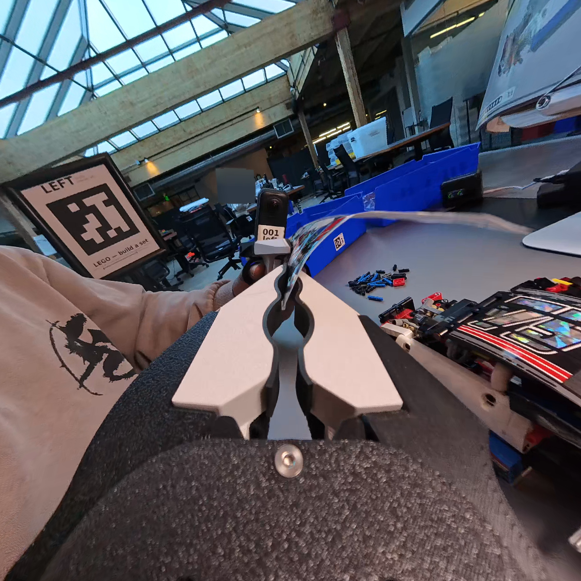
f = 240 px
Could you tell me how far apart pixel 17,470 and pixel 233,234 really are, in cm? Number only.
381.1

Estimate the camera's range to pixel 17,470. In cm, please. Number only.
18.1

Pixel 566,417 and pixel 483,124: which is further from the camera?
pixel 483,124

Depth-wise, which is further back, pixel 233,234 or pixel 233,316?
pixel 233,234

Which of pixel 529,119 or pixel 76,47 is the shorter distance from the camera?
pixel 529,119

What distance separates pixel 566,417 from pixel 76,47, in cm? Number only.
809.8

